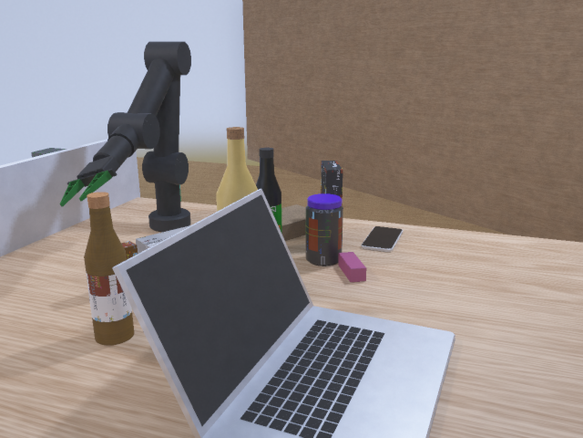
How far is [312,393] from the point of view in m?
0.69

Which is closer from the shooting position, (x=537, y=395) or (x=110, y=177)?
(x=537, y=395)

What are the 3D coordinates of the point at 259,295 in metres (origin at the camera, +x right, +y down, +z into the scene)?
(-0.048, 0.112, 0.799)

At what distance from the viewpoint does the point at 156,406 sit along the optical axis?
69.0cm

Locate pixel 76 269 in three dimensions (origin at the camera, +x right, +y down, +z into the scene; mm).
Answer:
(-442, 104, 1111)

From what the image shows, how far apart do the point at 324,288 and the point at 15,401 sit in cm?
53.6

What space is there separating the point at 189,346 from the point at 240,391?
0.10m

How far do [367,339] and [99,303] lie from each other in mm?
405

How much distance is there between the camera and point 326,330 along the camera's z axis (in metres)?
0.84

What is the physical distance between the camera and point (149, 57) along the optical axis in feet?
4.16

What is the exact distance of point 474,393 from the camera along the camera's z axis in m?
0.71

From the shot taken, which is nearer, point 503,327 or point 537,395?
point 537,395

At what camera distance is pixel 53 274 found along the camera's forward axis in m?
1.09

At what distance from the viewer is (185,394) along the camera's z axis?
0.62m

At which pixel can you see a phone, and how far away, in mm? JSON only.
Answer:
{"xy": [382, 239], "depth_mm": 1246}

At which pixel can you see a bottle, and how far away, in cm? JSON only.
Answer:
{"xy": [103, 277], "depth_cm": 79.6}

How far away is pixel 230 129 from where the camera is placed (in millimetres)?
916

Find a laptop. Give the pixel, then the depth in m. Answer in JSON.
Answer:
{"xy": [274, 339], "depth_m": 0.797}

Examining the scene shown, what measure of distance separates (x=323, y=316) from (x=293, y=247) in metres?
0.35

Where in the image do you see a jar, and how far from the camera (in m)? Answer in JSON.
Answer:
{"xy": [323, 229], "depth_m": 1.088}

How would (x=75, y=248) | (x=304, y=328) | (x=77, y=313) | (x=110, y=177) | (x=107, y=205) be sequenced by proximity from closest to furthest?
(x=107, y=205) → (x=304, y=328) → (x=77, y=313) → (x=110, y=177) → (x=75, y=248)
